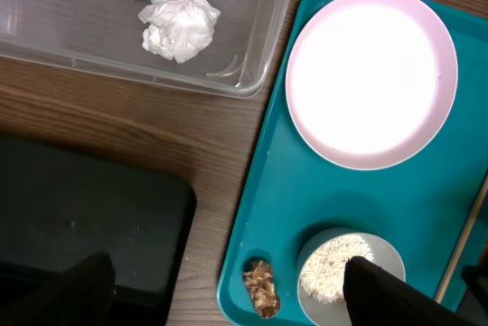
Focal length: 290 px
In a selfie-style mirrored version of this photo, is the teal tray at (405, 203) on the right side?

no

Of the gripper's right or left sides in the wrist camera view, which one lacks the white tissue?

right

